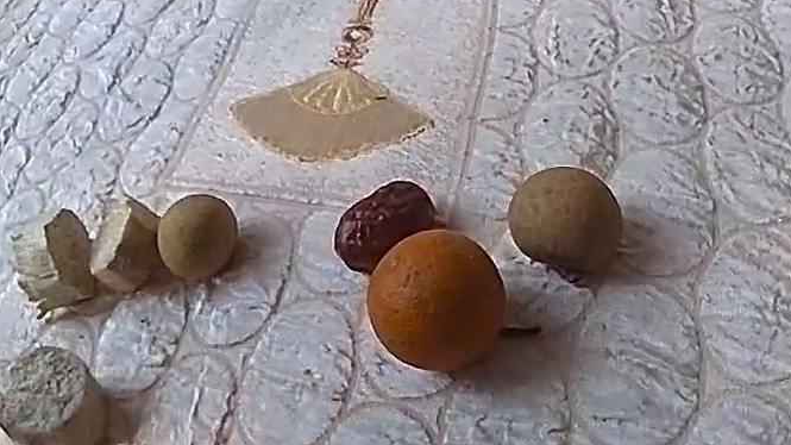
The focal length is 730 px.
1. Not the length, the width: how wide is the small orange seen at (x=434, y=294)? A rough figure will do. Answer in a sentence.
The small orange seen at (x=434, y=294) is roughly 3 centimetres across.
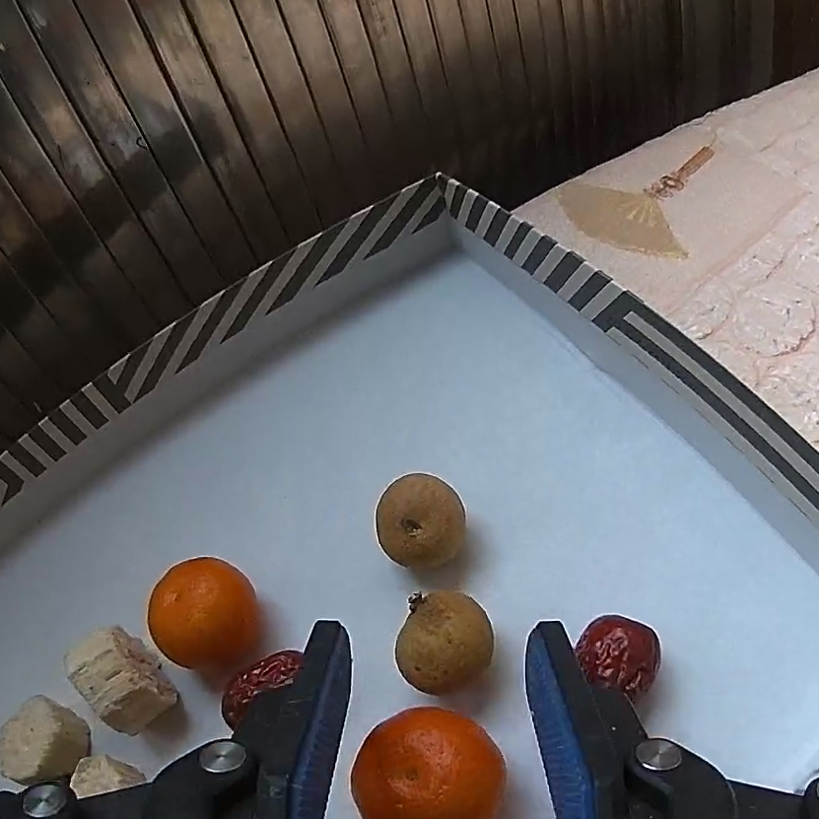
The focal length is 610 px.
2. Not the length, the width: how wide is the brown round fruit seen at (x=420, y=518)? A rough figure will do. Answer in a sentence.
The brown round fruit seen at (x=420, y=518) is roughly 2 centimetres across.
